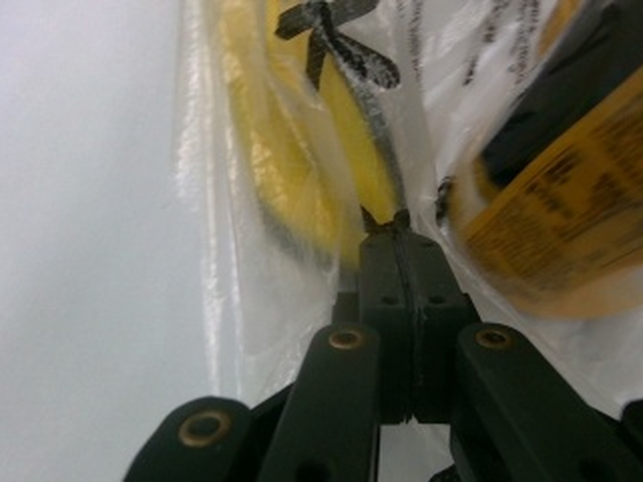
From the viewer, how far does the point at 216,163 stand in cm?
12.6

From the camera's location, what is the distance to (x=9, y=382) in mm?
123

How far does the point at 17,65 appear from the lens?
15.1cm

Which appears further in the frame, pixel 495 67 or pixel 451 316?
pixel 495 67

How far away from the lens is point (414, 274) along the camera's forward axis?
0.086 metres

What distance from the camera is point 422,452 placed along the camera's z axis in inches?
3.67

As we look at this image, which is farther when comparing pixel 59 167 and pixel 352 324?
pixel 59 167

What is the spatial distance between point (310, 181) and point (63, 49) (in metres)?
0.105

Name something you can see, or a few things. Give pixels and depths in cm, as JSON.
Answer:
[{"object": "yellow-labelled bottle", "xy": [609, 181], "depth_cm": 6.4}]

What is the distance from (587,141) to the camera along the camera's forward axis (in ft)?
0.212

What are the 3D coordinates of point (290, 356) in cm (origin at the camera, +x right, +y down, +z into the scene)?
(-0.7, 2.7, 10.3)

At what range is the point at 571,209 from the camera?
73mm

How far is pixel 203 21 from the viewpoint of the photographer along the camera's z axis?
0.148m

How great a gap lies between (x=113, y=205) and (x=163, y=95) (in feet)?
0.128

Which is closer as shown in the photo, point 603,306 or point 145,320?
point 603,306

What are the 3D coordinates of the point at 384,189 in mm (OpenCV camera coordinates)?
(16, -13, 111)

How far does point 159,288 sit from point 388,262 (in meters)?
0.071

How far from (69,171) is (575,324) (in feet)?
0.496
